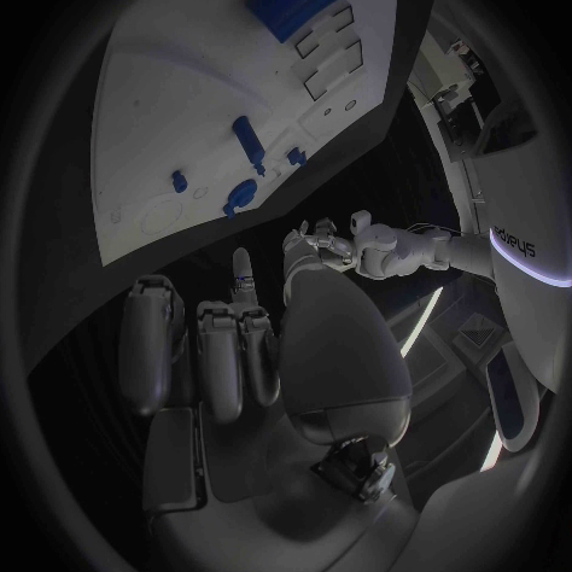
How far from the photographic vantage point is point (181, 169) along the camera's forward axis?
0.394 feet

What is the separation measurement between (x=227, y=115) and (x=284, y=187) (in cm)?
36.3

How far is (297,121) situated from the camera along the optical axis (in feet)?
0.606

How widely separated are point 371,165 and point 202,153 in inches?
53.72

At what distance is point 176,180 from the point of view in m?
0.118

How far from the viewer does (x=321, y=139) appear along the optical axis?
0.266 m

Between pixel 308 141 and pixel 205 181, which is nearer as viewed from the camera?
pixel 205 181

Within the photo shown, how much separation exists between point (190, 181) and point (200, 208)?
9.4 cm

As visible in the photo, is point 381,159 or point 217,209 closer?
point 217,209

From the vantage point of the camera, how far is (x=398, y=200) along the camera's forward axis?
1068 mm

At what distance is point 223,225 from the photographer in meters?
0.396

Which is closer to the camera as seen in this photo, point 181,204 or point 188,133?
point 188,133

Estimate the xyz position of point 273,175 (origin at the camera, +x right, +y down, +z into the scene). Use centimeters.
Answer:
(-2.6, -18.8, 31.4)

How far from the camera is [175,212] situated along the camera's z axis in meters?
0.191

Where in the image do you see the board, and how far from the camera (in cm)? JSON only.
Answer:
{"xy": [202, 132], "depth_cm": 10.0}

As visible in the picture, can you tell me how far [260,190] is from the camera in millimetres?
340

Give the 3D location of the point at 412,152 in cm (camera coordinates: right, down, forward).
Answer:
(102.9, -86.8, 91.3)
